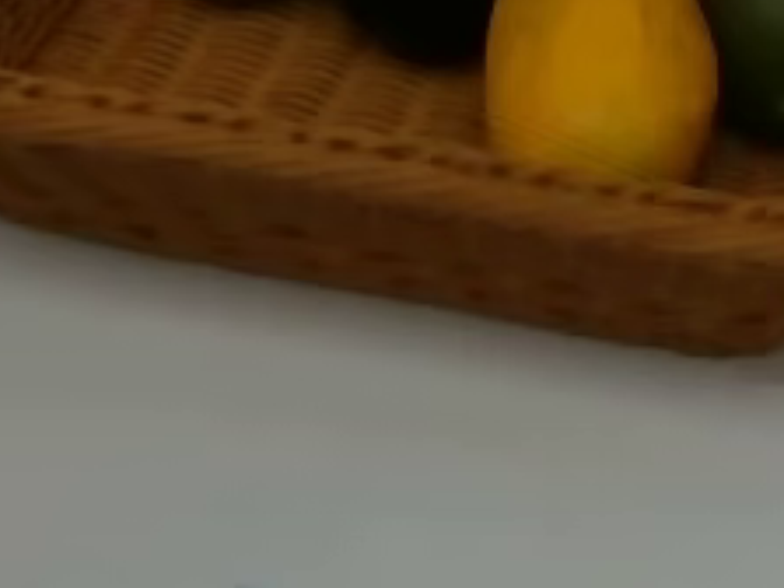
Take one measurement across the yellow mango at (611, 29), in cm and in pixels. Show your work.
Physical span ≈ 5.8 cm
Endpoints: (491, 29), (705, 29)
Span in pixels = 705 - 491 = 214 px
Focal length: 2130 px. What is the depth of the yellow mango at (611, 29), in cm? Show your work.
Distance = focal length * physical span / span in pixels = 2130 * 5.8 / 214 = 57.7 cm
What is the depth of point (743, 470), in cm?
54.6
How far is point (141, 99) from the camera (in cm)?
53.8
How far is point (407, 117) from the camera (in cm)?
62.6
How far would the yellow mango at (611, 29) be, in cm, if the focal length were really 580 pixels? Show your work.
Distance = focal length * physical span / span in pixels = 580 * 5.8 / 214 = 15.7 cm
